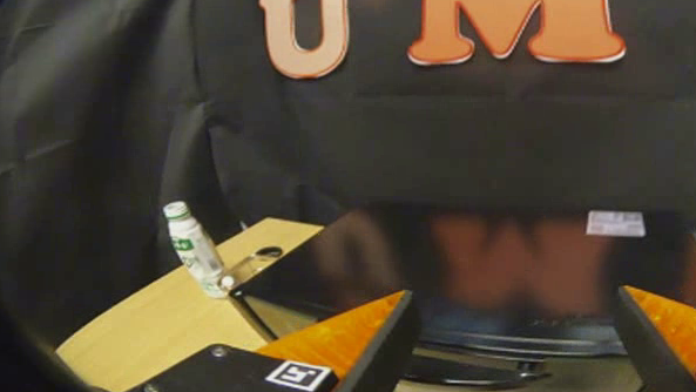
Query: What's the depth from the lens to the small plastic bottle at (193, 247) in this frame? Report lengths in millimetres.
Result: roughly 581 mm
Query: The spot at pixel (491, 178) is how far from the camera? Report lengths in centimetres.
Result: roughly 74 cm
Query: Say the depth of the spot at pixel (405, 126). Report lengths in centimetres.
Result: roughly 81 cm
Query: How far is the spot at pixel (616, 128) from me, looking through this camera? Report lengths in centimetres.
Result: roughly 55 cm
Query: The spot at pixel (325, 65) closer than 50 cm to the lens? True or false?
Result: false
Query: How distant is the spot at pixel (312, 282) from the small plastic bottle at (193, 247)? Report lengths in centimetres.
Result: roughly 36 cm
